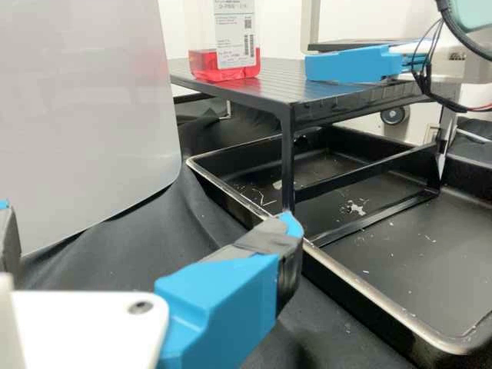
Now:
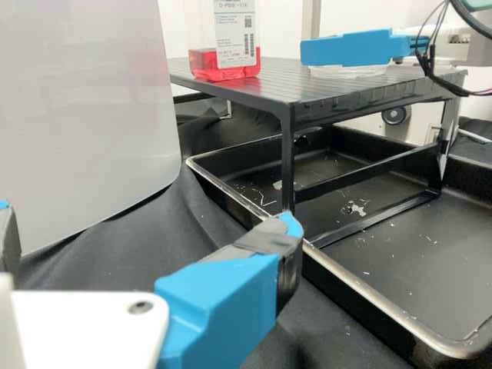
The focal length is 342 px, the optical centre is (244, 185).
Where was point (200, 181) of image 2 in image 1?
[200, 181]
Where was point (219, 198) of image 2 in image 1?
[219, 198]
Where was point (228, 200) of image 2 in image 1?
[229, 200]
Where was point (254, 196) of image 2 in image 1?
[254, 196]
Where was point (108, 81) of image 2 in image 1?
[109, 82]
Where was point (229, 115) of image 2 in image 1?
[229, 115]
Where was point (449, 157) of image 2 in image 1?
[447, 157]
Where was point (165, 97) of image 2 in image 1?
[165, 97]
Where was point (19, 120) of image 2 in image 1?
[20, 120]
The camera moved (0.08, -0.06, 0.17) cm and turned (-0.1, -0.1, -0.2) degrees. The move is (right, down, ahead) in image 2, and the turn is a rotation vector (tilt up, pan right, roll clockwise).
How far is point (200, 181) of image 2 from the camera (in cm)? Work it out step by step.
Match in image 1: (200, 181)
Lens distortion: small
With the camera's turn undone = (200, 181) rotated by (0.1, 0.1, 0.2) degrees = (201, 180)
Disparity in x = 201 − 200 = 1 px, too small to triangulate
Estimated depth ≈ 44.8 cm
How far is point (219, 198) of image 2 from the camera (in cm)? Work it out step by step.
Match in image 1: (219, 198)
Lens distortion: small
With the camera's turn undone = (219, 198) rotated by (0.1, 0.1, 0.2) degrees = (220, 197)
Disparity in x = 220 − 219 = 1 px, too small to triangulate
Estimated depth ≈ 41.6 cm
